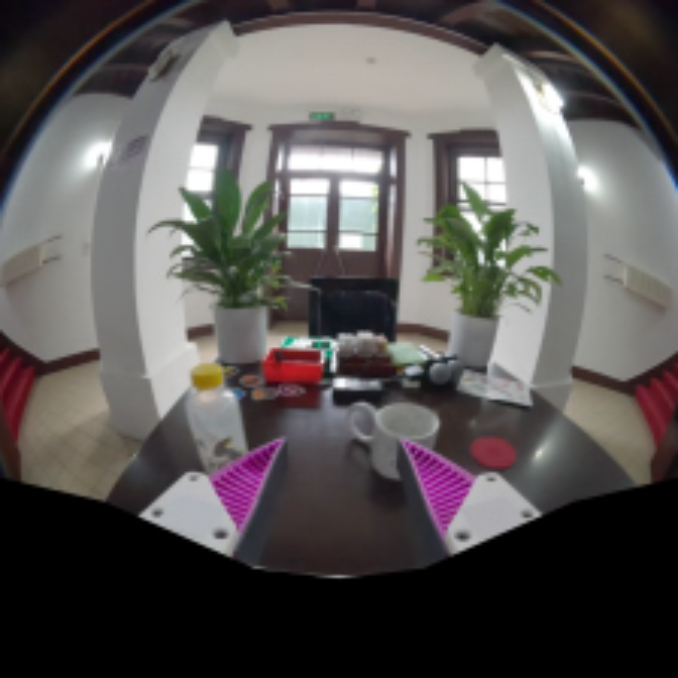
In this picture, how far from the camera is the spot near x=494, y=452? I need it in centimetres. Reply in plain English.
Approximately 36.0 cm.

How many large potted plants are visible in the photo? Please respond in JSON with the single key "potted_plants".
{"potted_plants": 2}

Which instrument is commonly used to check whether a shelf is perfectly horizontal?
A spirit level

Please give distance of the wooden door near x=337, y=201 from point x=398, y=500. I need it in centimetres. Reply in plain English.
Approximately 417.4 cm.

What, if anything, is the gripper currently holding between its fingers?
The gripper is not holding anything between its fingers.

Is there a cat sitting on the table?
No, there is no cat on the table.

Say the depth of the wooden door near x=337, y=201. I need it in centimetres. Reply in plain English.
Roughly 374.6 cm.

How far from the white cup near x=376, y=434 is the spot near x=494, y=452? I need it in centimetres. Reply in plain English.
It's about 22.2 cm.

